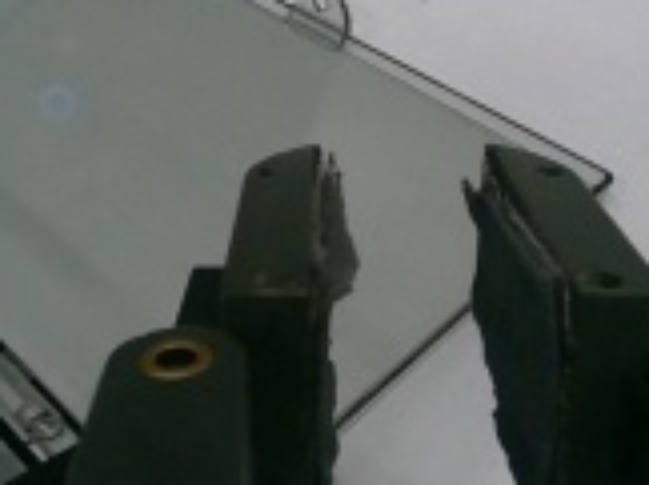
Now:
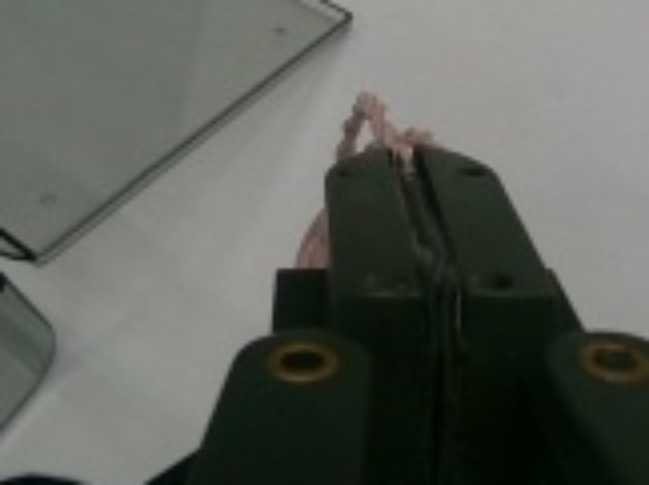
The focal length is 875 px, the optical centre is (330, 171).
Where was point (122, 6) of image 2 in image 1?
[296, 143]
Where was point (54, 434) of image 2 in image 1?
out of view
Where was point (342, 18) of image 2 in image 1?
[599, 178]
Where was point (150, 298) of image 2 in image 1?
out of view
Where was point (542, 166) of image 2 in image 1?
out of view
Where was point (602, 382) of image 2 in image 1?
on the gripper
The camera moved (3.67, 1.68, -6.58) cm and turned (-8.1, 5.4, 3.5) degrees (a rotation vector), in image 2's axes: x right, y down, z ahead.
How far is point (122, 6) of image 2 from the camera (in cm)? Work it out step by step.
In image 1: (296, 143)
Lens distortion: small
Corrected for the turn = (296, 143) rotated by (8.1, -5.4, -3.5) degrees = (206, 22)
Parallax in x = 206 − 122 = 84 px
Pixels from centre = 206 − 330 = -124 px
Depth = (focal length × move right − pixels from centre × move ahead) ÷ parallax = (875 × 3.67 − (-124) × (-6.58)) ÷ 84 = (3211.25 − 815.92) ÷ 84 = 2395.33 ÷ 84 = 28.5 cm
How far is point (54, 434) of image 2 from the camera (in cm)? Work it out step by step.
In image 1: out of view, so can't triangulate
Estimated depth ≈ 21.2 cm
